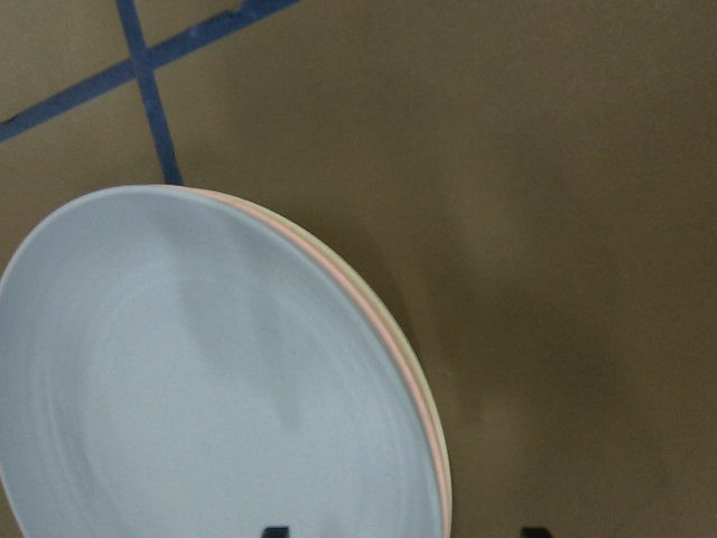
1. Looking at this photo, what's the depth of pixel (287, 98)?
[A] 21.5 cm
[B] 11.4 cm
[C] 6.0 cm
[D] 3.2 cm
[A] 21.5 cm
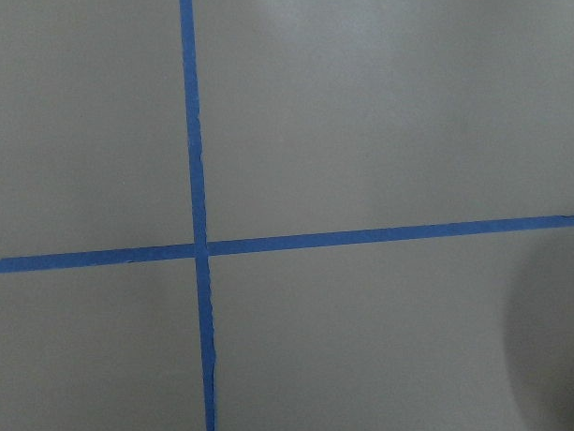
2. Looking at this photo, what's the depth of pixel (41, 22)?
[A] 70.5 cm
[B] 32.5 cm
[B] 32.5 cm
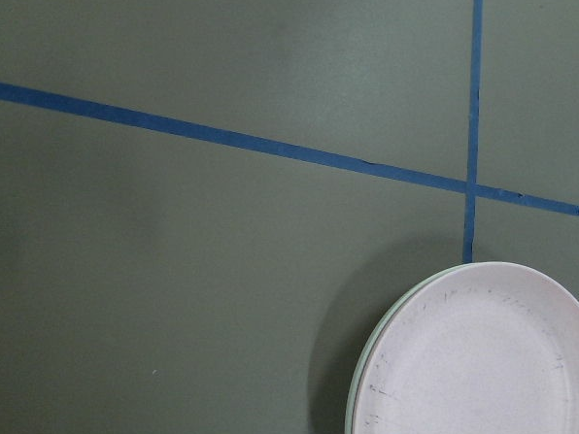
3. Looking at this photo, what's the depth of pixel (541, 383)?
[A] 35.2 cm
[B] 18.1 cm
[A] 35.2 cm
